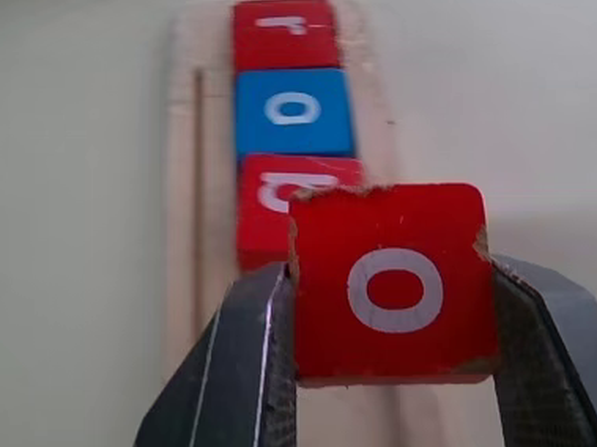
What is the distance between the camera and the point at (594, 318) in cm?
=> ~7.0 cm.
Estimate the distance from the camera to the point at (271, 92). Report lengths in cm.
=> ~17.9 cm.
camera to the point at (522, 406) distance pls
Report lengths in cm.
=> ~7.8 cm.
